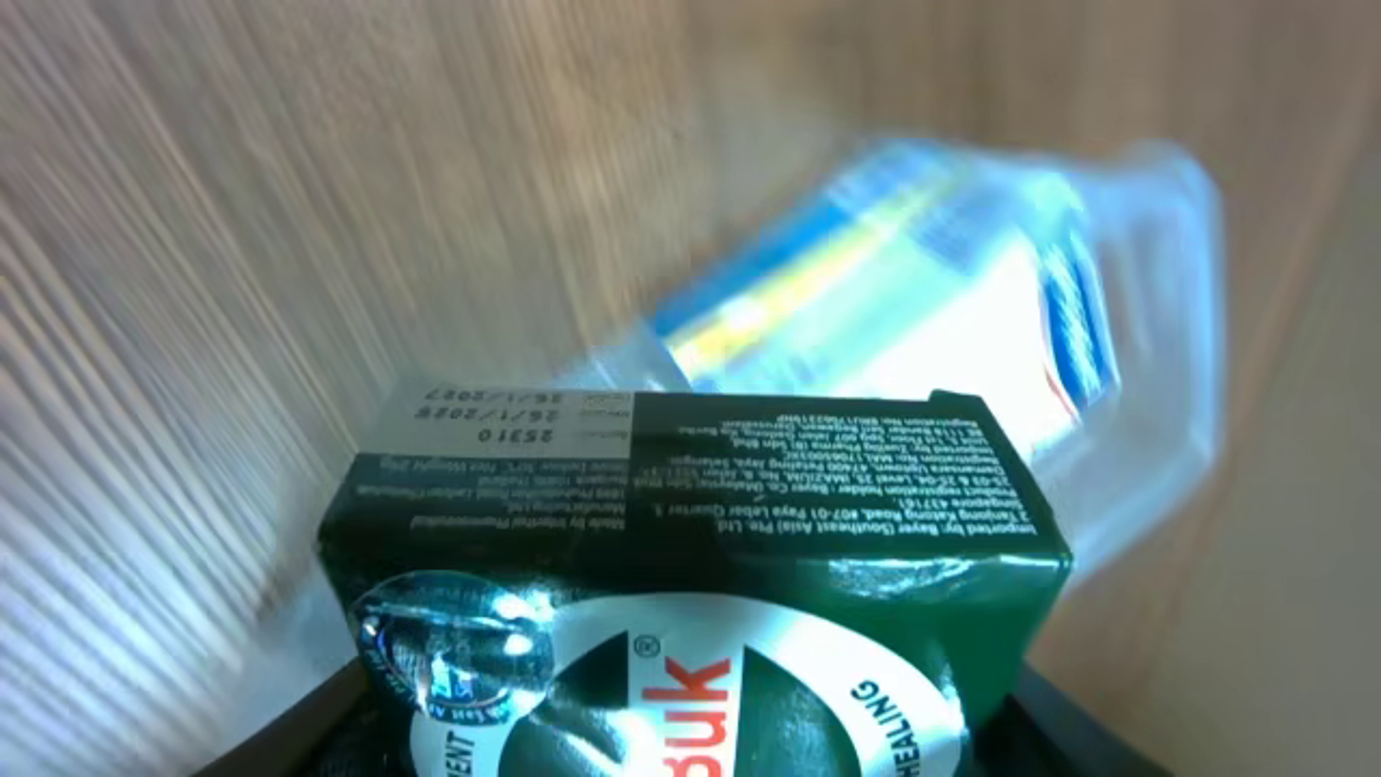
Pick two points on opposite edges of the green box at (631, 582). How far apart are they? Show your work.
Actual span ≈ 6.2 cm
Edges: (330, 576), (1057, 592)
Span in the image = sqrt((1057 - 330)^2 + (592 - 576)^2) = 727 px
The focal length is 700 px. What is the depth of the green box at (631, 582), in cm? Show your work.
Distance = focal length * actual span / span in the image = 700 * 6.2 / 727 = 6.0 cm
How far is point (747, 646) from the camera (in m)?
0.061
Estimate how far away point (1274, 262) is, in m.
0.357
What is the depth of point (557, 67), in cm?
18.8
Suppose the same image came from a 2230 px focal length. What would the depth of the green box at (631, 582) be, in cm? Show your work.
Distance = focal length * actual span / span in the image = 2230 * 6.2 / 727 = 19.0 cm
